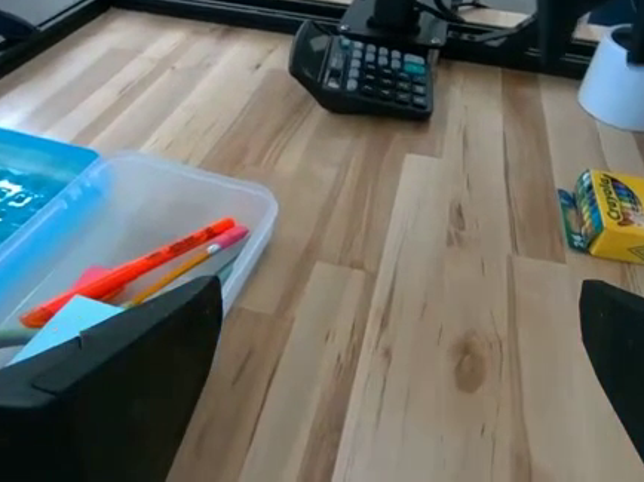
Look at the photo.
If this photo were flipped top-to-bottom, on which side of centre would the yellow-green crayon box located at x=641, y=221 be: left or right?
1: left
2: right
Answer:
2: right
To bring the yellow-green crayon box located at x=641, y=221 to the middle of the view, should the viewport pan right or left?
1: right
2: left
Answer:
1: right
